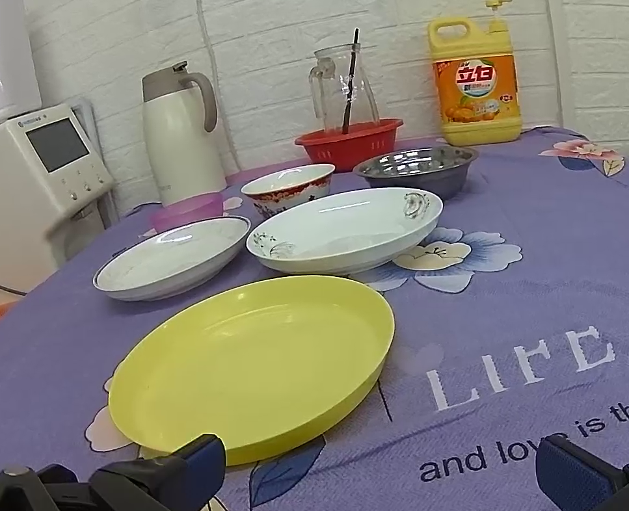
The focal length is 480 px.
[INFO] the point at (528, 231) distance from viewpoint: 39.1 centimeters
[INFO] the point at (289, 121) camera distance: 93.3 centimeters
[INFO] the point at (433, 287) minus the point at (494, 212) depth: -11.8 centimeters
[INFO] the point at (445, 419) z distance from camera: 20.9 centimeters
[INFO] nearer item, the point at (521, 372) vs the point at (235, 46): the point at (521, 372)
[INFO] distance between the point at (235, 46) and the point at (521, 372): 85.6 centimeters
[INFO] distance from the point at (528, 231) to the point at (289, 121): 63.9 centimeters
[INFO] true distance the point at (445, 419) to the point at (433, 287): 13.8 centimeters
